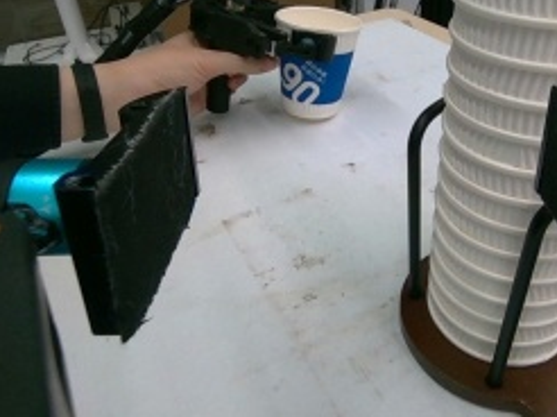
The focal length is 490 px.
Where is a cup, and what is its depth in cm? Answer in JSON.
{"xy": [313, 78], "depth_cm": 45.4}
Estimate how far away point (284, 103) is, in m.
0.49
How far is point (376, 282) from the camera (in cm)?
31.4
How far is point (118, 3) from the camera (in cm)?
218.9
